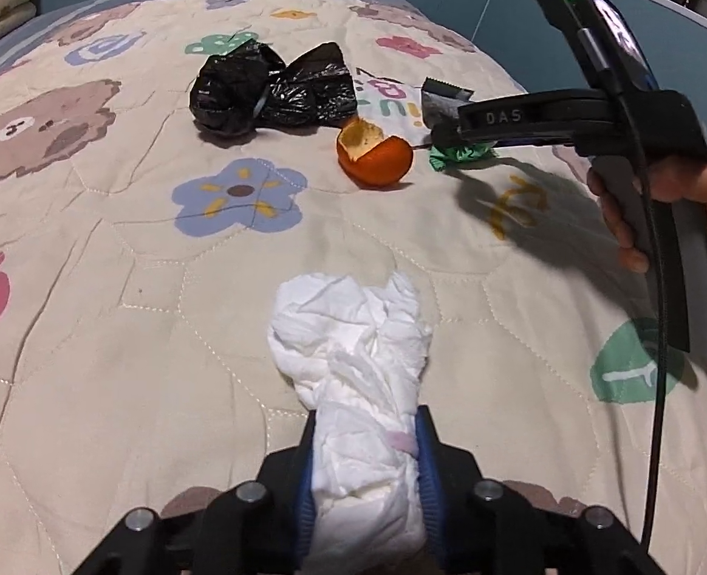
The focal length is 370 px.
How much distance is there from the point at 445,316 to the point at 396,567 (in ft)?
0.347

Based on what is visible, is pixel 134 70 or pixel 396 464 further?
pixel 134 70

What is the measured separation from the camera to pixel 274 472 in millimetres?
84

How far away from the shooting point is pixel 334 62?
0.852ft

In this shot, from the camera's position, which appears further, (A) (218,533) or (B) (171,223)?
(B) (171,223)

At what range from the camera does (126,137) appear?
0.720ft

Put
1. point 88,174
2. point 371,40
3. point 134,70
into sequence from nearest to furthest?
point 88,174, point 134,70, point 371,40

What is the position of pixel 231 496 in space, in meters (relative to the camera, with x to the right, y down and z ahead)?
(-0.028, 0.047, 0.072)

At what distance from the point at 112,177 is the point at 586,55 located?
271 mm

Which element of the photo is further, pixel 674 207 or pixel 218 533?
pixel 674 207

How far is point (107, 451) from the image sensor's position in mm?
100

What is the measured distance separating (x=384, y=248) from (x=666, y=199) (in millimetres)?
148

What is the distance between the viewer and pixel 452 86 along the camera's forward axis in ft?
0.775

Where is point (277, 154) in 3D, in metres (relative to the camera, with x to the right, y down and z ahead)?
(-0.050, -0.087, 0.229)

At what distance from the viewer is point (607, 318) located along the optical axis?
0.181m

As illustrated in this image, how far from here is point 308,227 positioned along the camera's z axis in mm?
186

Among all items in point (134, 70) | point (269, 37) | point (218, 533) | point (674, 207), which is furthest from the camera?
point (269, 37)

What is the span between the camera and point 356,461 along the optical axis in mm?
92

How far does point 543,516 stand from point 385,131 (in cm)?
26.5

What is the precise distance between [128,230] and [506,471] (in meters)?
0.205

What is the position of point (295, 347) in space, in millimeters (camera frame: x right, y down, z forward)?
(-20, 21, 128)

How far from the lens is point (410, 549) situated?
8.6 centimetres
